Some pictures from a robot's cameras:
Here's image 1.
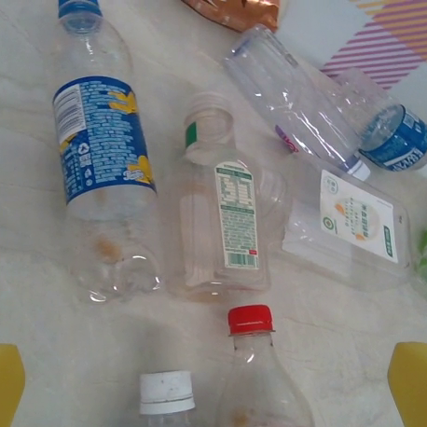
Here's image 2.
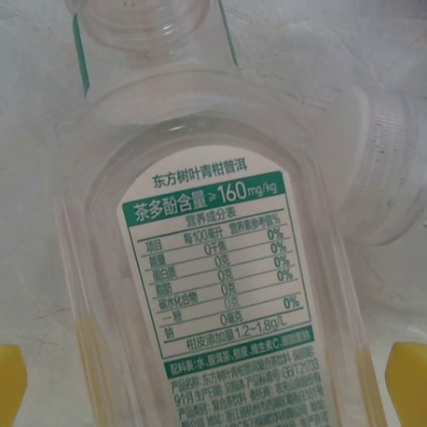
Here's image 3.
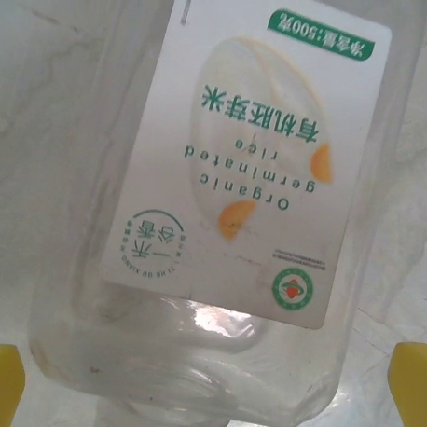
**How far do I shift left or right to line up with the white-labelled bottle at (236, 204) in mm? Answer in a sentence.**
Lining my fingers up with the white-labelled bottle at (236, 204) takes a sideways move of 8 millimetres right.

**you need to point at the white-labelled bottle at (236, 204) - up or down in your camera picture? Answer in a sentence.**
In image space, the end effector points at the white-labelled bottle at (236, 204) after moving up.

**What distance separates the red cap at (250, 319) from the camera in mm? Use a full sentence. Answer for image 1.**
The distance between the camera and the red cap at (250, 319) comes out to 240 millimetres.

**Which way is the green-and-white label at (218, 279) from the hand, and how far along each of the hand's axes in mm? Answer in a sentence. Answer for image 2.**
For the jaws to reach the green-and-white label at (218, 279), they need to travel 2 millimetres right, 36 millimetres up and 16 millimetres back.

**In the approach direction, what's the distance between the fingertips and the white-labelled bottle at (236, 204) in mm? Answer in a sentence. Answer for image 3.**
The approach depth from the fingertips to the white-labelled bottle at (236, 204) is about 19 millimetres.

